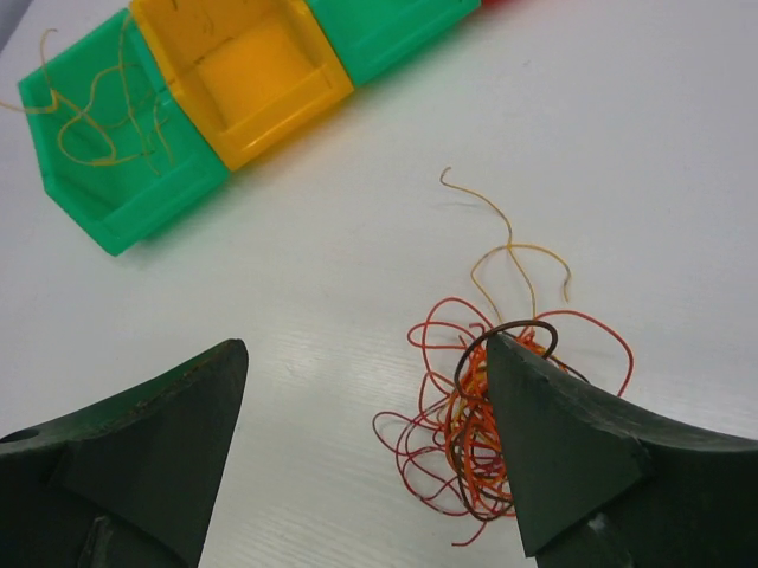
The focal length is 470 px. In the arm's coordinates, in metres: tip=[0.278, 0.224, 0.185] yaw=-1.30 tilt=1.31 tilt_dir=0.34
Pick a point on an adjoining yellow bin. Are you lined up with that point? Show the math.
Adjoining yellow bin: at (251, 68)
Spot straight below the gripper: (444, 417)
Offset right in the image ≈ -0.160 m
Offset up in the image ≈ 0.331 m
Image right, in the arm's axes = (cos(yaw), sin(yaw)) = (cos(-1.30), sin(-1.30)) = (0.267, -0.964)
Image up, in the arm's axes = (-sin(yaw), cos(yaw)) = (0.964, 0.267)
Move = offset right × image right + offset up × image up = -0.160 × (0.267, -0.964) + 0.331 × (0.964, 0.267) = (0.276, 0.243) m
Goal = tip + move = (0.278, 0.224) + (0.276, 0.243) = (0.554, 0.467) m
Distance to move = √(0.276² + 0.243²) = 0.368 m
Lined up (within 0.02 m)? 0.368 ≥ 0.02, so no
